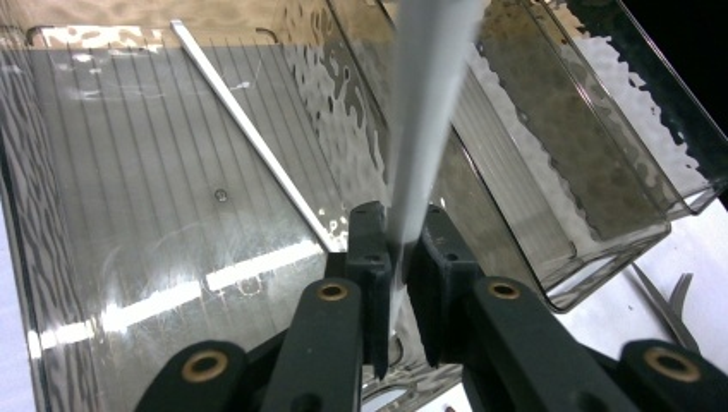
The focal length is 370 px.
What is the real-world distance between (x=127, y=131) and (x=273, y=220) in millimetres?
96

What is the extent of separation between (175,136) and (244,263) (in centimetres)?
8.7

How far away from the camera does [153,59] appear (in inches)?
9.18

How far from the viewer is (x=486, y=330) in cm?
6.3

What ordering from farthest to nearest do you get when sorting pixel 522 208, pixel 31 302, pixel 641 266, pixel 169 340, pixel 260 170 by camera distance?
pixel 641 266 > pixel 522 208 > pixel 260 170 > pixel 169 340 > pixel 31 302

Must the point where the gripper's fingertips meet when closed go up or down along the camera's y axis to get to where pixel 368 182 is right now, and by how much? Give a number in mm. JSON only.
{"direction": "up", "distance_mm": 21}

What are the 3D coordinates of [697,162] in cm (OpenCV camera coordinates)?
(34.7, -4.6, 38.4)

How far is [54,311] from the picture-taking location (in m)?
0.124

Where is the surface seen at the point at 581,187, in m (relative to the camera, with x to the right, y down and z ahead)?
(0.180, -0.015, 0.306)

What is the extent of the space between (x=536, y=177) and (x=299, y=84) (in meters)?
0.223

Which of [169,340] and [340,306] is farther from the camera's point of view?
[169,340]

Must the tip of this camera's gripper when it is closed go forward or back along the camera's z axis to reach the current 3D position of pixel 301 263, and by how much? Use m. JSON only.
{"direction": "forward", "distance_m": 0.107}

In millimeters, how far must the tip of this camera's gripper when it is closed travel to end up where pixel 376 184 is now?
100

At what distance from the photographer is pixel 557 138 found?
313 millimetres

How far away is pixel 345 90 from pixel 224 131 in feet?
0.267

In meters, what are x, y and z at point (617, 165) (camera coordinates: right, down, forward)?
(0.192, -0.031, 0.279)

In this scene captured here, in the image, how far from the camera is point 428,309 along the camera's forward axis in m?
0.083

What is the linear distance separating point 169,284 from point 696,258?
1.668 ft

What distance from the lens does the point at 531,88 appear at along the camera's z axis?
32.1 cm

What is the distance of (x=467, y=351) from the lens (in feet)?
0.246

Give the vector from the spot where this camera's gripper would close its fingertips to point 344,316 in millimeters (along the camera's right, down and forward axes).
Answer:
(-13, 11, -50)

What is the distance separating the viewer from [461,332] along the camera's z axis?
78mm

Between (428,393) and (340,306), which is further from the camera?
(428,393)

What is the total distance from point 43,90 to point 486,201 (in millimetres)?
248

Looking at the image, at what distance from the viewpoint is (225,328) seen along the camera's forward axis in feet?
0.627

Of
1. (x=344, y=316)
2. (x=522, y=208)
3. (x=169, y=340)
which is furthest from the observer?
(x=522, y=208)

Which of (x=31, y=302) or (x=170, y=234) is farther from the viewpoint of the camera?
(x=170, y=234)
